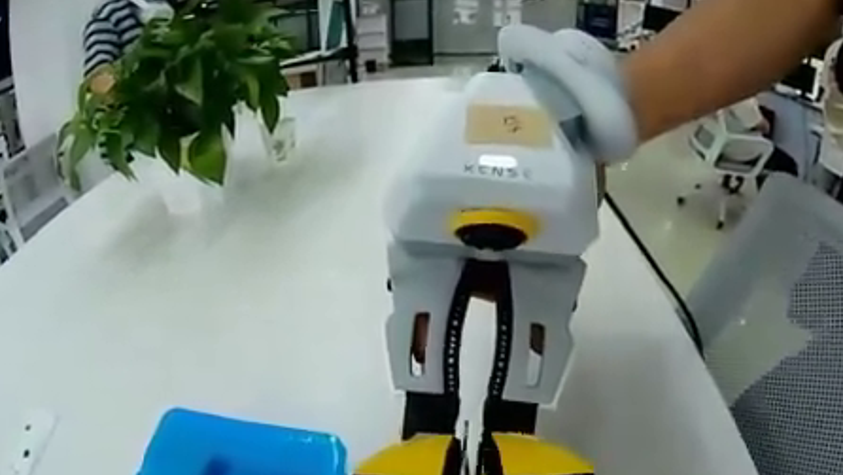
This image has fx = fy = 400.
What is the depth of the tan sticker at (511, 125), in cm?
11.8
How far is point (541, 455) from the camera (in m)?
0.093
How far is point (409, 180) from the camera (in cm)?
11.2
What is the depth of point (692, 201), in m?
2.359
